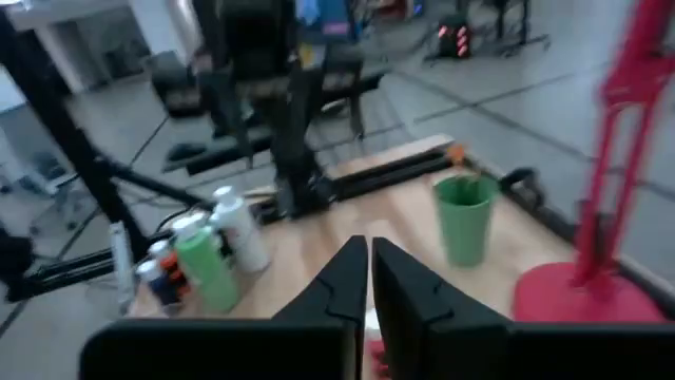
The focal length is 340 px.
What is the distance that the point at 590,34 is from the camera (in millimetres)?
4613

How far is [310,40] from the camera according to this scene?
3.605 ft

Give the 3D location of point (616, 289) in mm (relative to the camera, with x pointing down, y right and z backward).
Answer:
(118, 337, -414)

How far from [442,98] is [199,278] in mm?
3720

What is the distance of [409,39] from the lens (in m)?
5.554

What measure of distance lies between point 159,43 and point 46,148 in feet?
8.175

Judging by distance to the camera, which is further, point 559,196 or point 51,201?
point 51,201

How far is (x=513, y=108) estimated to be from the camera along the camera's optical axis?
3216 millimetres

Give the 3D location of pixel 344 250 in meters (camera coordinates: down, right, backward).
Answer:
(0.015, 0.001, -0.091)

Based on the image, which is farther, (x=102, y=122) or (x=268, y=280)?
(x=102, y=122)

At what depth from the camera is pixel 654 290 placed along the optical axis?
0.420 m

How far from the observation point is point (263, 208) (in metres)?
0.770

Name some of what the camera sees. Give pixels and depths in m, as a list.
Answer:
- green cup (464, 216): 0.466 m

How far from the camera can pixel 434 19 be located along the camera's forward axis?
530.7 centimetres

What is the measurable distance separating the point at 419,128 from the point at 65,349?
116.98 inches

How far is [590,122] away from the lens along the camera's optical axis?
8.805 feet

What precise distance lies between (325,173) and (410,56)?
4.965 m

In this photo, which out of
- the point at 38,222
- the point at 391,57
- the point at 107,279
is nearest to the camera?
the point at 107,279
